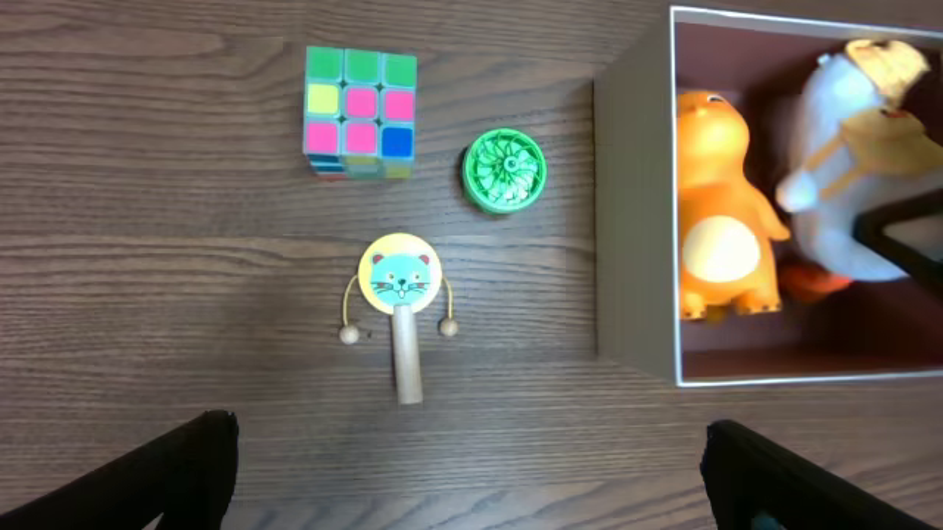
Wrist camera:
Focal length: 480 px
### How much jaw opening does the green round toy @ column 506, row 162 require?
5.2 cm

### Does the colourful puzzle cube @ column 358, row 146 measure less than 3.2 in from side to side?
yes

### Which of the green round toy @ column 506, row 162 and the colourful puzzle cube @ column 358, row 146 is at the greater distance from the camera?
the green round toy

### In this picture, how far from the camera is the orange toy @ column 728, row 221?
26.8 cm

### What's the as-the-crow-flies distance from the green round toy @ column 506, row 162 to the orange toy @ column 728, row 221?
13.2 cm

